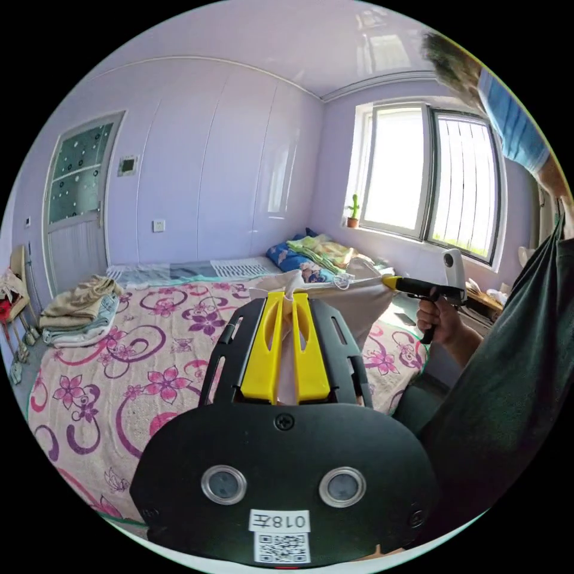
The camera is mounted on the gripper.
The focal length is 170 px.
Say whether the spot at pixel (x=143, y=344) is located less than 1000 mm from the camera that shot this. Yes
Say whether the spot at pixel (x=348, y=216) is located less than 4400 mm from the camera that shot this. Yes
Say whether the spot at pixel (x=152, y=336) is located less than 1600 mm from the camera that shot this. Yes
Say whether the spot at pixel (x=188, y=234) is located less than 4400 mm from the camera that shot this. Yes
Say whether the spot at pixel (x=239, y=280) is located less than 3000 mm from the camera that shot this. Yes
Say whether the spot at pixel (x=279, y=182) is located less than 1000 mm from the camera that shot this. No
